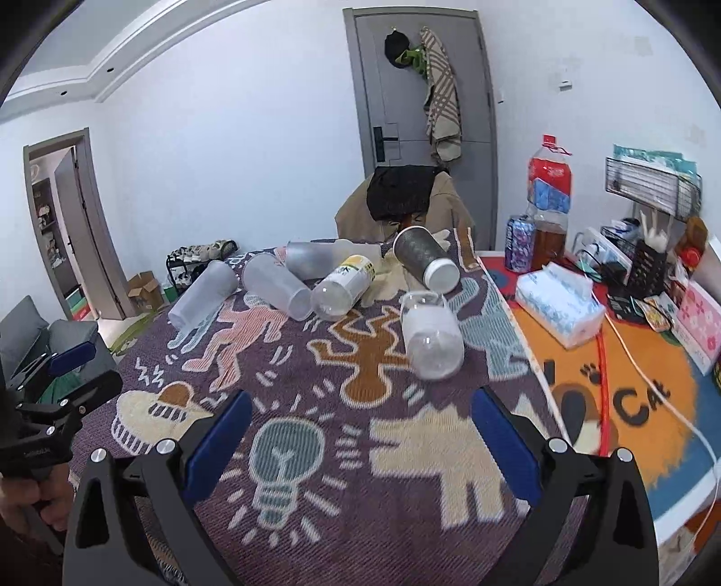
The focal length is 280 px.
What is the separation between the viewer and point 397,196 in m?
1.009

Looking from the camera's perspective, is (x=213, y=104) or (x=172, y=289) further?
(x=172, y=289)

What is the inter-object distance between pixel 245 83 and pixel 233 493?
2139 mm

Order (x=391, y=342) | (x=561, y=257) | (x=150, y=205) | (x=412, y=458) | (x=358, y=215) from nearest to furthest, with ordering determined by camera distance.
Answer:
(x=412, y=458)
(x=391, y=342)
(x=561, y=257)
(x=358, y=215)
(x=150, y=205)

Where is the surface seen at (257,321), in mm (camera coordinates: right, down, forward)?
(-178, 22, 457)

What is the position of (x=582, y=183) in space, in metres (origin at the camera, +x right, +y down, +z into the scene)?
(0.845, -0.478, 0.715)

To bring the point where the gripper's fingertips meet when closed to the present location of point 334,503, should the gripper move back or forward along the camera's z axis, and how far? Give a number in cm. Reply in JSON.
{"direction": "forward", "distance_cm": 6.9}

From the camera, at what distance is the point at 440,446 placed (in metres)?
0.234

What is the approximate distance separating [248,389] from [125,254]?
2.950 m

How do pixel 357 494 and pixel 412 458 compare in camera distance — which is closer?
pixel 357 494

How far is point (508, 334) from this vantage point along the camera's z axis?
342mm

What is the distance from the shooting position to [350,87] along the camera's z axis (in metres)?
1.329

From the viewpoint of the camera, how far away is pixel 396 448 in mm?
240

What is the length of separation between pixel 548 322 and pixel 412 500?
31.2cm

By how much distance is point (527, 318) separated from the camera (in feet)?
1.270

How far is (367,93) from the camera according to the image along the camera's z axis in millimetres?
1340

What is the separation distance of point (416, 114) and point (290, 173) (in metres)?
0.915

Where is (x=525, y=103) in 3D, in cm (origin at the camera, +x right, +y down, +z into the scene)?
(84.1, -105.1, 92.6)

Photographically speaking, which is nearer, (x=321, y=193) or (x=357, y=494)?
(x=357, y=494)

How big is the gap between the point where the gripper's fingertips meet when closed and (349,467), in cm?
14.9

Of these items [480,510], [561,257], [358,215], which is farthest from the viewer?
[358,215]

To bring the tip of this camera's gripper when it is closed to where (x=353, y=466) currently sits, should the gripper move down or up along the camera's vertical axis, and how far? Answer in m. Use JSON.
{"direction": "down", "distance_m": 0.110}

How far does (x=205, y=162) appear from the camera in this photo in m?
1.609

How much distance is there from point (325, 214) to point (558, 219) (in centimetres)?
159.0

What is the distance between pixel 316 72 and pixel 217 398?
6.198 ft

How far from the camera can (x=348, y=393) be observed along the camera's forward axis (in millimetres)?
309

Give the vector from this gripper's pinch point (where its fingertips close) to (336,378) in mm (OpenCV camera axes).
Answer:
(-30, 48, 201)
